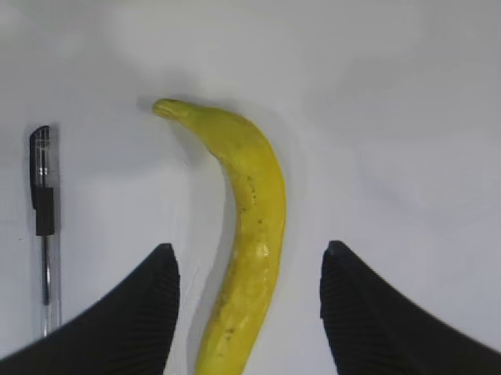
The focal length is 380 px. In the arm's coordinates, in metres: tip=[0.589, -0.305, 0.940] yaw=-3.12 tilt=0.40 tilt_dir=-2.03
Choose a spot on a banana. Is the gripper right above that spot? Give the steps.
Banana: pixel (250, 180)
Going straight down, the gripper lands at: (201, 194)
Error right in the image: about 0.027 m
Error up in the image: about 0.012 m
Image right, in the arm's axes = (cos(yaw), sin(yaw)) = (cos(-3.12), sin(-3.12)) = (-1.000, -0.022)
Image up, in the arm's axes = (-sin(yaw), cos(yaw)) = (0.022, -1.000)
Move = error right * image right + error up * image up = 0.027 * (-1.000, -0.022) + 0.012 * (0.022, -1.000) = (-0.027, -0.013) m
Goal = tip + move = (0.589, -0.305) + (-0.027, -0.013) = (0.562, -0.318) m
Distance to move = sqrt((-0.027)^2 + (-0.013)^2) = 0.030 m
Lined up (within 0.02 m)? 0.030 >= 0.02, so no
